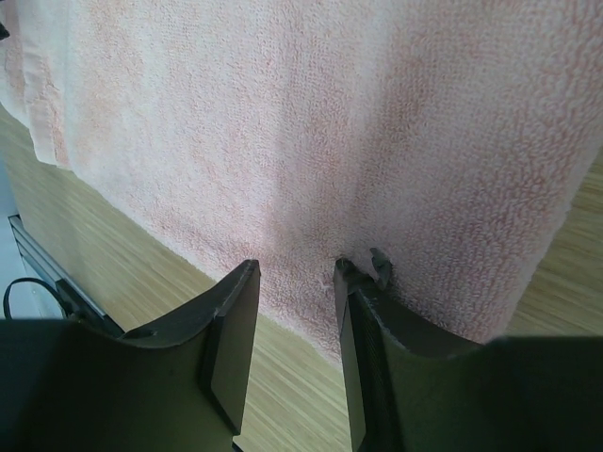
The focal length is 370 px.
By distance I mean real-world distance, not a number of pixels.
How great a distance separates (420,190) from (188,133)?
0.424 feet

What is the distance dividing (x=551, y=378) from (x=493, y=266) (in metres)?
0.095

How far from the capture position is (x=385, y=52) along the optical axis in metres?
0.119

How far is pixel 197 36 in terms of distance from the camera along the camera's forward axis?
0.171 metres

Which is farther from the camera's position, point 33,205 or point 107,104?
point 33,205

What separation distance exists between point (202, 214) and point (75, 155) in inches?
6.02

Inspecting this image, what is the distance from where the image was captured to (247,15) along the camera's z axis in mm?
149

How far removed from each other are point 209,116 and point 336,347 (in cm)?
12.9

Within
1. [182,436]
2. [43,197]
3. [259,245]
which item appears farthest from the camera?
[43,197]

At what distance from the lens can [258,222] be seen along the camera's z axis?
0.594ft

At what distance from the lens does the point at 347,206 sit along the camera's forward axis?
5.81 inches

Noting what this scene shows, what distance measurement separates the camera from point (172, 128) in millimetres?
205

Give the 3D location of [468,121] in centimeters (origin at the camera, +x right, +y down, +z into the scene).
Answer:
(5.0, -3.1, 11.1)

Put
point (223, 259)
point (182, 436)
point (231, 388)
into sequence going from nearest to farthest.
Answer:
point (182, 436), point (231, 388), point (223, 259)

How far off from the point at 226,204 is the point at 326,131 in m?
0.074

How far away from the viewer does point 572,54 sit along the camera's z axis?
9.1 centimetres

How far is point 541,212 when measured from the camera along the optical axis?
0.106m

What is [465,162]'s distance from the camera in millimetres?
115

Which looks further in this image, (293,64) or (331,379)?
(331,379)

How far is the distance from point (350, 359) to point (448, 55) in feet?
0.321

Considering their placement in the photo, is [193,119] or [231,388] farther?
[193,119]

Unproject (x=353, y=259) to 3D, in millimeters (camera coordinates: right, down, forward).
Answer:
(21, 14, 153)

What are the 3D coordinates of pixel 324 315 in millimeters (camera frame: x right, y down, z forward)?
(10, 42, 174)
